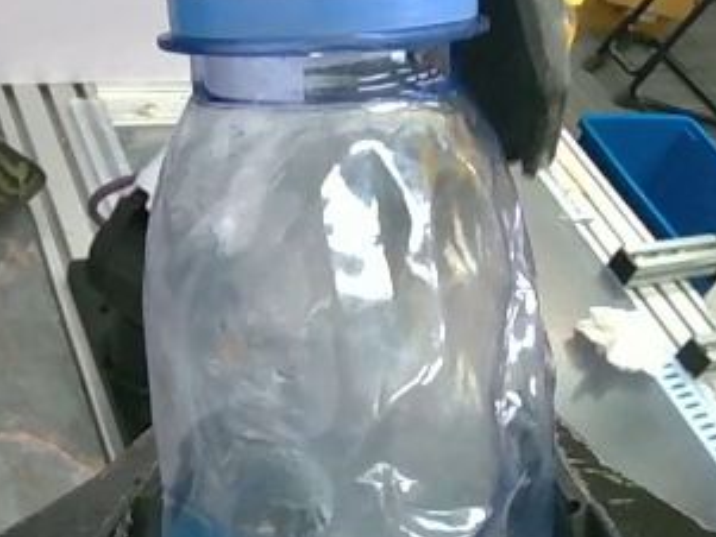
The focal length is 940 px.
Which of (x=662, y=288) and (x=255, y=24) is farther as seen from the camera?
(x=662, y=288)

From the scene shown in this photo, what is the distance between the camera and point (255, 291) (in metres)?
0.087

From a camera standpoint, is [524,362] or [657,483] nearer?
[524,362]

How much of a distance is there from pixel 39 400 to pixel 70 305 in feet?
0.271

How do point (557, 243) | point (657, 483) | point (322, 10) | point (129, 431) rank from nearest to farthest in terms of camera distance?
point (322, 10), point (129, 431), point (657, 483), point (557, 243)

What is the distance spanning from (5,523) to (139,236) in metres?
0.183

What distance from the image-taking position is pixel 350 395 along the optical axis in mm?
88

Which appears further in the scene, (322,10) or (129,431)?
(129,431)

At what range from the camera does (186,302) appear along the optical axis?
0.090 m

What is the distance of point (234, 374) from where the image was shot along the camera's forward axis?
0.291ft

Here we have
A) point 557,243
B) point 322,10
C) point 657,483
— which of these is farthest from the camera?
point 557,243

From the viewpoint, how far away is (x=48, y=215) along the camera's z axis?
706mm

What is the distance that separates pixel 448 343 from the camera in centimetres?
9.1

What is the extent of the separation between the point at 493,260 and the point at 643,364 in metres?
0.738

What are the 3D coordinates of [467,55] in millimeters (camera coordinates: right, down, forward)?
(13, -25, 109)

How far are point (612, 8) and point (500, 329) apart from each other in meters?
3.111

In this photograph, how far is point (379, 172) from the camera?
88 millimetres

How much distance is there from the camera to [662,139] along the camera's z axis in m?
1.872

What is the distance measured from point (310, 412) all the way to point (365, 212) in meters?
0.019

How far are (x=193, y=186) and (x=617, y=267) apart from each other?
0.831m

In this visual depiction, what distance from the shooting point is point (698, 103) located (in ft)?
9.709

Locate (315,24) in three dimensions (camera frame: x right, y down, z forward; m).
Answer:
(-0.004, -0.022, 0.084)

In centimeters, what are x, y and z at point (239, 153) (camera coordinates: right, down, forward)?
(-1.1, -1.1, 8.9)
